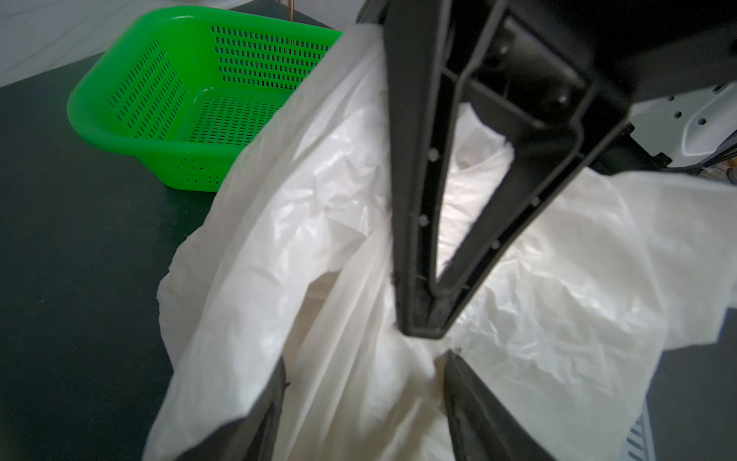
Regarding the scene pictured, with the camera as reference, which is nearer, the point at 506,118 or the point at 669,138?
the point at 506,118

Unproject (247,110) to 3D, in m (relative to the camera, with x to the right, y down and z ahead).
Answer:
(-0.175, -0.157, 0.385)

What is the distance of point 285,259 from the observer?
0.066 meters

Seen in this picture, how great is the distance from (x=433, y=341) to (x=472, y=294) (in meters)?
0.019

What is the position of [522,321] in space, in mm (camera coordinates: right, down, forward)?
(54, 31, 88)

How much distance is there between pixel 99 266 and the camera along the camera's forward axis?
0.245 meters

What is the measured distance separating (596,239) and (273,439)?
116 mm

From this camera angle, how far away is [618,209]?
0.079 m

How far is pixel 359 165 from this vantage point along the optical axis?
0.072m

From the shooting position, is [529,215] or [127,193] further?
[127,193]

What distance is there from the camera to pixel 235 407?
5.7 centimetres

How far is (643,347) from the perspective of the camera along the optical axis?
84mm

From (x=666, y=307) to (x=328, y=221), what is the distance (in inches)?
4.23

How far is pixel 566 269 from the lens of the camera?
86mm

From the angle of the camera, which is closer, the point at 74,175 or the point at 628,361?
the point at 628,361

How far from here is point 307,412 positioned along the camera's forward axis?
3.09 inches

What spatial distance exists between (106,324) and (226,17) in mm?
350

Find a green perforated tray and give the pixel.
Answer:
(120, 132)
